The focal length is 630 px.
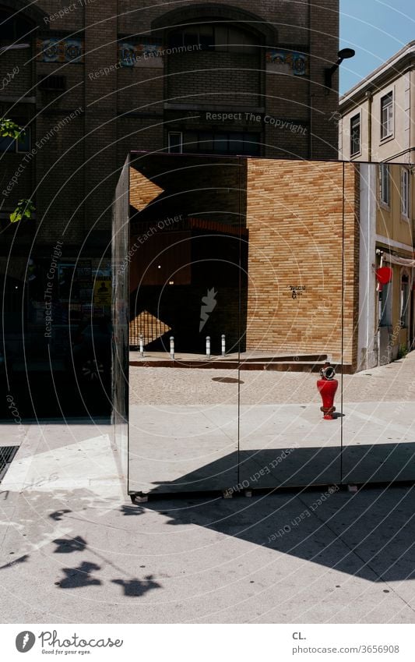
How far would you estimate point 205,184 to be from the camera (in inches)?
278

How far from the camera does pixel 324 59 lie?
77.0ft

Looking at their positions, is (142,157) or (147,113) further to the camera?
(147,113)

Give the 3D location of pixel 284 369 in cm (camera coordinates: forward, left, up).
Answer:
(721, -88, -44)

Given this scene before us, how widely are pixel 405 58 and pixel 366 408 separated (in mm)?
27938

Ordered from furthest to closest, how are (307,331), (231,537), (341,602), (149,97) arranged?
(149,97), (307,331), (231,537), (341,602)

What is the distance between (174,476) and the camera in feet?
25.1

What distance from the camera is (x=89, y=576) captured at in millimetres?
4996

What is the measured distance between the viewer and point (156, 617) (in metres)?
4.33

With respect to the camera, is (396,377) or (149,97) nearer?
(396,377)

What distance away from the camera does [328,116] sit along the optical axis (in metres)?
23.6

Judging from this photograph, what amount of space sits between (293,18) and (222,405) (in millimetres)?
19168

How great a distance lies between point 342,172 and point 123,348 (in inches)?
131

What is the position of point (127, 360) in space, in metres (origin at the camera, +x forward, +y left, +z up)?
(7.12, 0.91, -0.33)

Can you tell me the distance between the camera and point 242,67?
2339 cm

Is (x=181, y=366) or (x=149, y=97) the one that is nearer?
(x=181, y=366)

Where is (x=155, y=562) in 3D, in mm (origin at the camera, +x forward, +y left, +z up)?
(5281, 437, -1939)

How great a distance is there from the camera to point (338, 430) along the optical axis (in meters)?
8.52

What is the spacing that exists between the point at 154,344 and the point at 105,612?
330 centimetres

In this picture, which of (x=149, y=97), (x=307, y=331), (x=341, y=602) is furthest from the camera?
(x=149, y=97)

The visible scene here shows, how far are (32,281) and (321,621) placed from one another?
20764 millimetres

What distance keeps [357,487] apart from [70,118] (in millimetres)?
19445

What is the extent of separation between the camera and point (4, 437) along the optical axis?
32.3 ft
